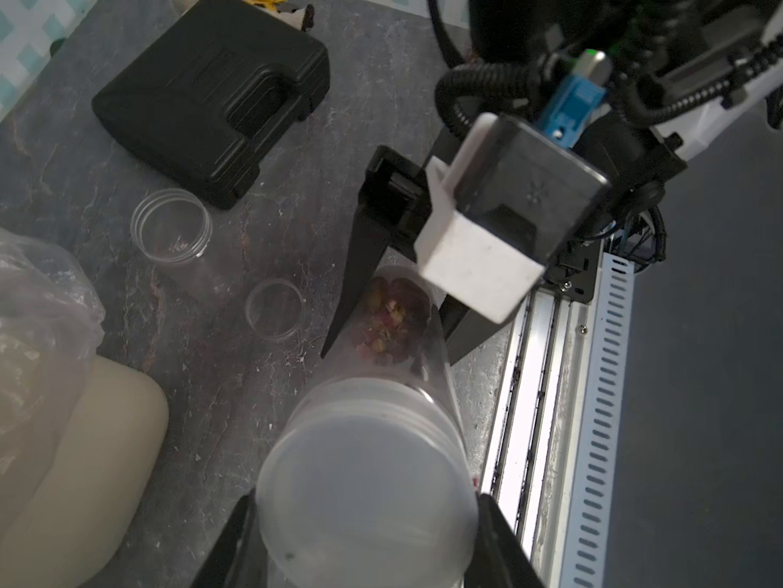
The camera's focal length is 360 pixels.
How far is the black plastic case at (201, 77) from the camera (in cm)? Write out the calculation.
Real size ≈ 18.6 cm
Edge pixels: (156, 40), (277, 139)
Apparent size = sqrt((277 - 156)^2 + (139 - 40)^2) = 156 px
Depth = focal length * real size / apparent size = 360 * 18.6 / 156 = 42.9 cm
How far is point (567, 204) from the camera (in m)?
0.091
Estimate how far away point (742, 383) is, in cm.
39.8
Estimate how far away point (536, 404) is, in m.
0.391
